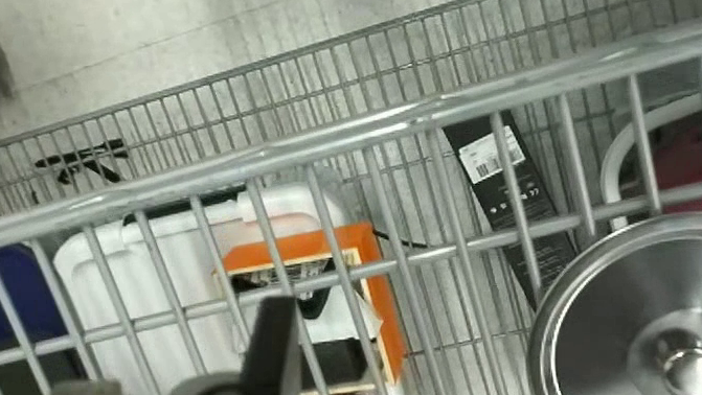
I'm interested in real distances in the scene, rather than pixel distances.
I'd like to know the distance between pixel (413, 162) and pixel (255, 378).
It's about 80.0 centimetres.

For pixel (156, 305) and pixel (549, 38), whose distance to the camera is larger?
The more distant is pixel (549, 38).

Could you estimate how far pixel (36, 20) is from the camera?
The camera is 100.0 centimetres from pixel (36, 20).

